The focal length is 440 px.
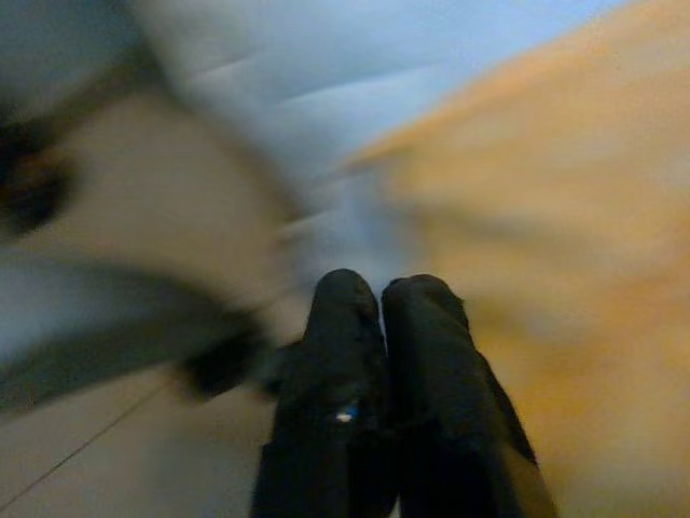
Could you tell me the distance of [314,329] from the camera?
0.243 feet

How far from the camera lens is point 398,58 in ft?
0.516

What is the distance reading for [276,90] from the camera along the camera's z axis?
7.64 inches

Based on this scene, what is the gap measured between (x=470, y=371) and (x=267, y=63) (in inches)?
6.80

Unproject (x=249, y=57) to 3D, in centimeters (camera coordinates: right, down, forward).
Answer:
(-4.3, -9.1, 20.0)

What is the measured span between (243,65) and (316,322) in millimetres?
169

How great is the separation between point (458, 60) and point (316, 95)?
0.060 metres

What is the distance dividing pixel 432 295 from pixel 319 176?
10.2cm

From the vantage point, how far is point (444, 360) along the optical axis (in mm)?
65

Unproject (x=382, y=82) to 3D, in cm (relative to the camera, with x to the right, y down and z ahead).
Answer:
(1.4, -6.3, 16.0)

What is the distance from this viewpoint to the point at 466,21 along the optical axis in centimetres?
14.5

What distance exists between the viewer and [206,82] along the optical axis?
0.752 feet

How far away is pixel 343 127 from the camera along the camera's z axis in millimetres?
171

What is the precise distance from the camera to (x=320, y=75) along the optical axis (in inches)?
6.98

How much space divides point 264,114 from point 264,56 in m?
0.025

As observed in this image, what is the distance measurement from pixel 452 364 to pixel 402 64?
124 millimetres

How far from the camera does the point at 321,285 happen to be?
9.9 centimetres

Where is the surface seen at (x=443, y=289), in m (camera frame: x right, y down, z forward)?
(0.021, 0.007, 0.094)
